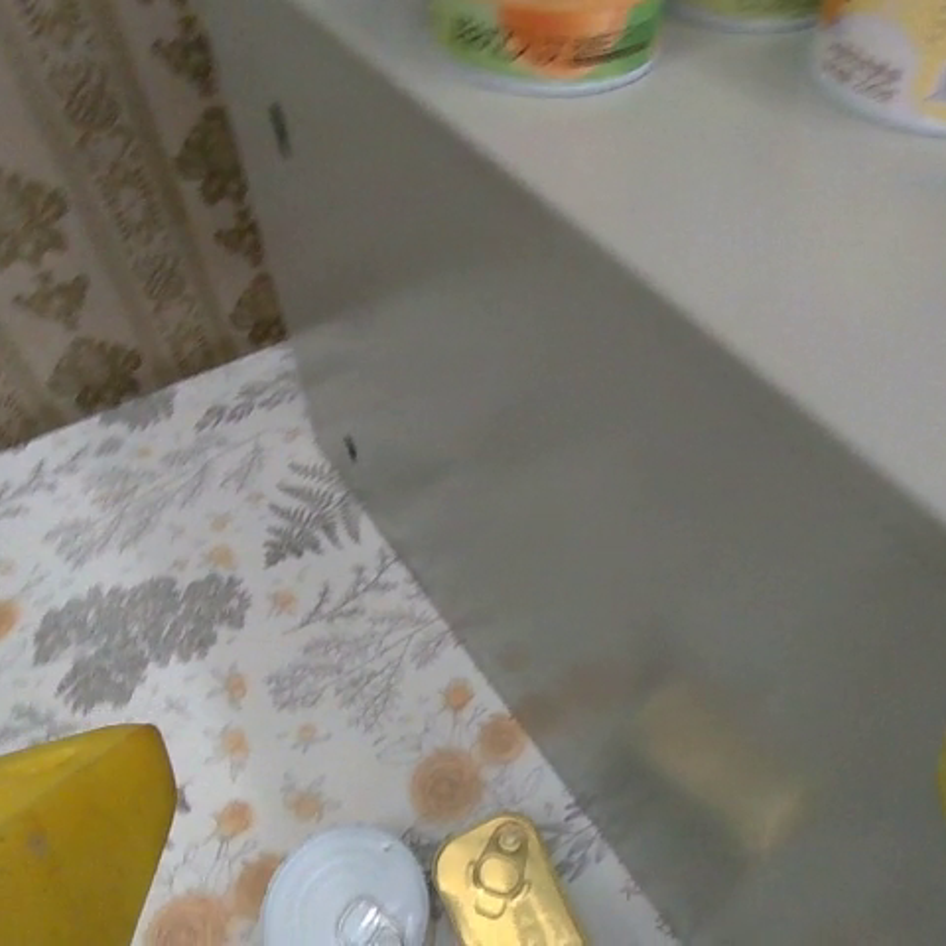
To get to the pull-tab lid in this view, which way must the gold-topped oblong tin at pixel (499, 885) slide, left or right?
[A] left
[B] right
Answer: A
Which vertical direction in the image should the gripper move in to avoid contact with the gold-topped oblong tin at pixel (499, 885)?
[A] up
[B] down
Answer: A
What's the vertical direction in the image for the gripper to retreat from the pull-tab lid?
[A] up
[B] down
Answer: A
